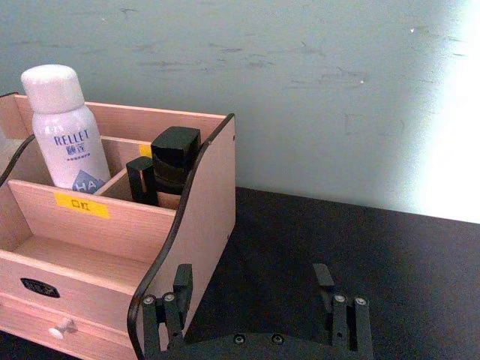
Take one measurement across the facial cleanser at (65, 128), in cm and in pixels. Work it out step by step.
True size ≈ 4.4 cm
Opposite edges: (37, 140), (94, 117)
Size in pixels = √((94 − 37)² + (140 − 117)²) = 61 px
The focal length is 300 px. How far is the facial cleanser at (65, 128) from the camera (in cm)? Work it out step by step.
Depth = focal length × true size / size in pixels = 300 × 4.4 / 61 = 21.6 cm
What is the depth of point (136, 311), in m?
0.161
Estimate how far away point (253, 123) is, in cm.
38.2
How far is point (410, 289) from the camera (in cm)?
27.4
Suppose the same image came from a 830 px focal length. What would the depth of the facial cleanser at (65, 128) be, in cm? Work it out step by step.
Depth = focal length × true size / size in pixels = 830 × 4.4 / 61 = 59.9 cm
